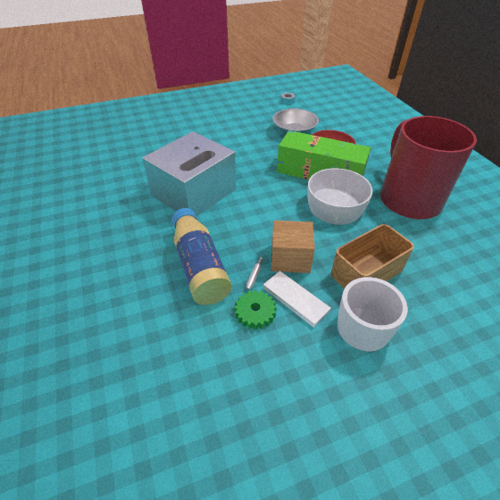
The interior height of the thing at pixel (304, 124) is 20 millimeters.
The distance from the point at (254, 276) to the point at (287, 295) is 46 millimeters.
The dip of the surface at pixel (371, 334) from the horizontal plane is 88 deg.
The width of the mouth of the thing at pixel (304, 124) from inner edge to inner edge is 75 millimeters.
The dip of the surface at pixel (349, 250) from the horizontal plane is 90 deg.
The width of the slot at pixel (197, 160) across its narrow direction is 19 millimeters.
